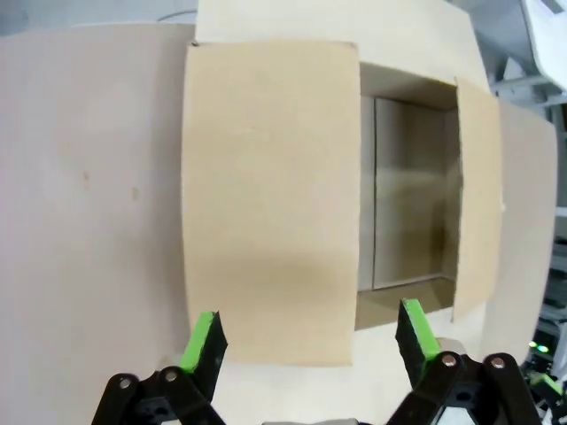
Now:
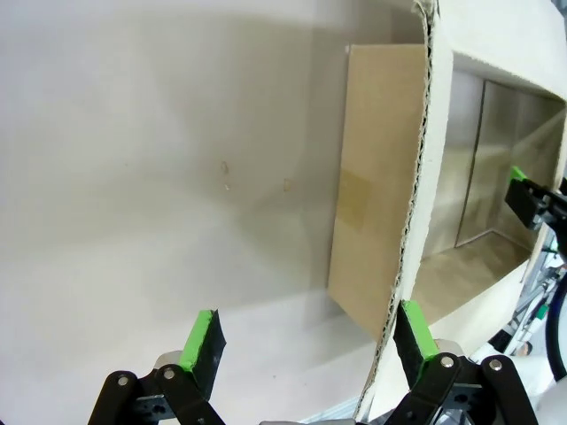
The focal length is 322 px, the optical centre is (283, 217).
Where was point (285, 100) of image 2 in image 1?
[131, 123]
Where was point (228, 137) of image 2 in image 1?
[88, 151]
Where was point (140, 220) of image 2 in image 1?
[31, 207]
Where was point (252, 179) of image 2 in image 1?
[105, 184]
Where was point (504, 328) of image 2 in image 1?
hidden
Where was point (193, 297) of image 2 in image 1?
[63, 280]
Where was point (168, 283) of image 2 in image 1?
[46, 263]
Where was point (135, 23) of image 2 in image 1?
[42, 76]
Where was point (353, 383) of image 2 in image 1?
out of view
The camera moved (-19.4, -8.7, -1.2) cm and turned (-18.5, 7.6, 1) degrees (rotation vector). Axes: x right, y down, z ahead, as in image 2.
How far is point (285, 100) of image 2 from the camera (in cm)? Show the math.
Same point in image 1: (131, 123)
Lens distortion: too large to triangulate
Depth ≈ 23.9 cm
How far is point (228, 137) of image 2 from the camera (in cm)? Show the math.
Same point in image 1: (88, 151)
Lens distortion: too large to triangulate
Depth ≈ 23.1 cm
